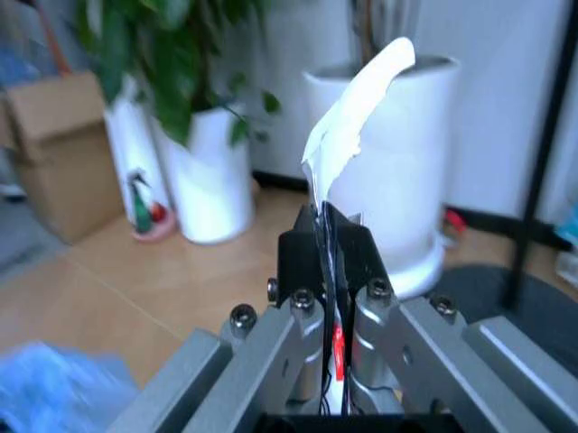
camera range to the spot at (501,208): 107cm
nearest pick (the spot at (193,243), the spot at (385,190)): the spot at (385,190)
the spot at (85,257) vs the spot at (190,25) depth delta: 36cm
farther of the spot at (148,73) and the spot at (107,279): the spot at (107,279)
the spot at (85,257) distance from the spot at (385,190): 132cm
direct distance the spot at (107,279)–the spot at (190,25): 81cm
